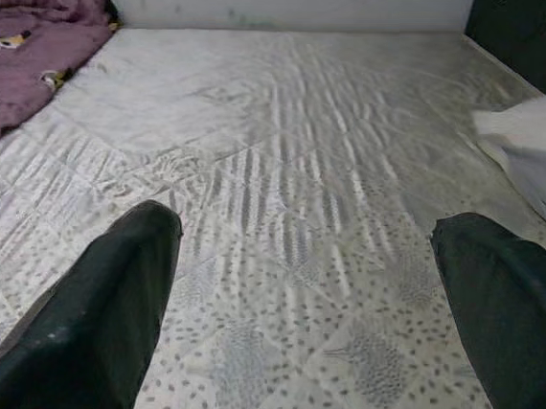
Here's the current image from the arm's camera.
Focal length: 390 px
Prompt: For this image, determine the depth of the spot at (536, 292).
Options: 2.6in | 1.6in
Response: 2.6in

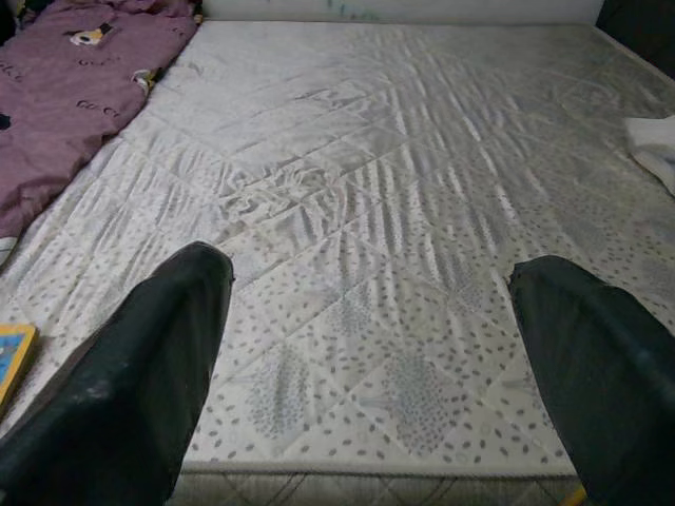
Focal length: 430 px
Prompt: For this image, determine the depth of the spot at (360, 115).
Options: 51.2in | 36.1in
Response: 36.1in

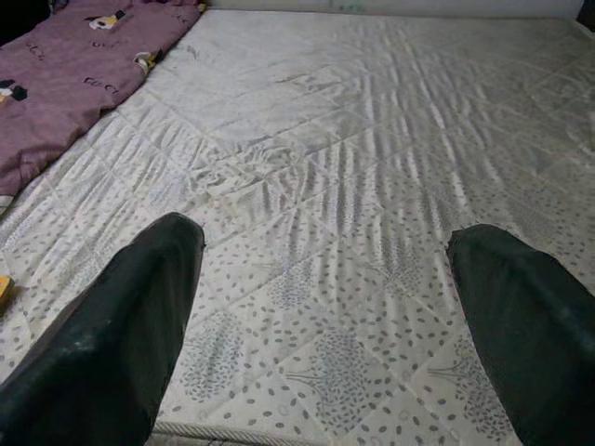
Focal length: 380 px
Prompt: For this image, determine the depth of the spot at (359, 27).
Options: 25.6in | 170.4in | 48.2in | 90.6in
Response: 48.2in

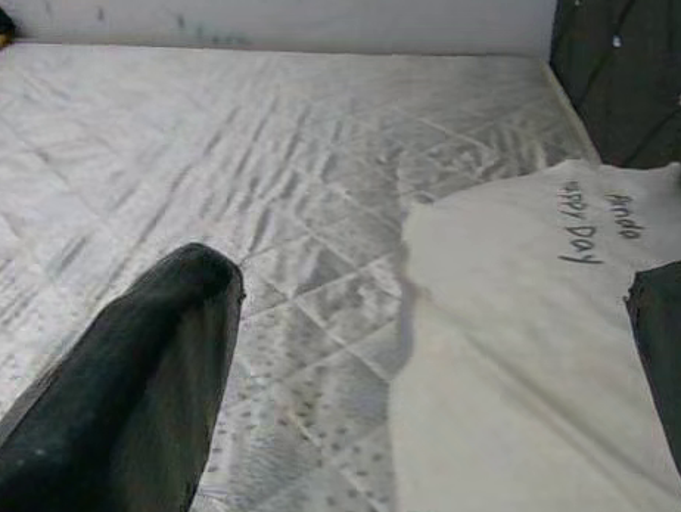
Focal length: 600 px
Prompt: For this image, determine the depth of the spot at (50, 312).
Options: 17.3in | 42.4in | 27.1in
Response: 27.1in

